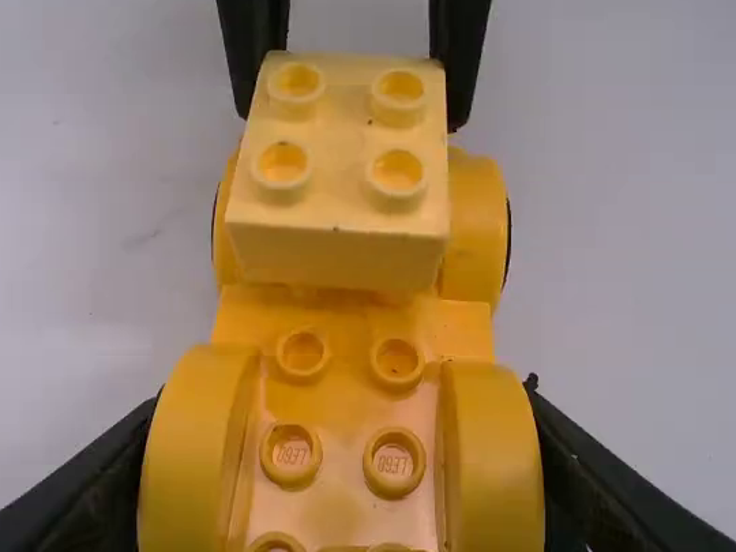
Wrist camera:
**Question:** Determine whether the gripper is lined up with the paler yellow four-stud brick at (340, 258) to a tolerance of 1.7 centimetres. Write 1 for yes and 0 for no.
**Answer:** 0

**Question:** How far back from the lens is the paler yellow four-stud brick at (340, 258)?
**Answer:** 8 centimetres

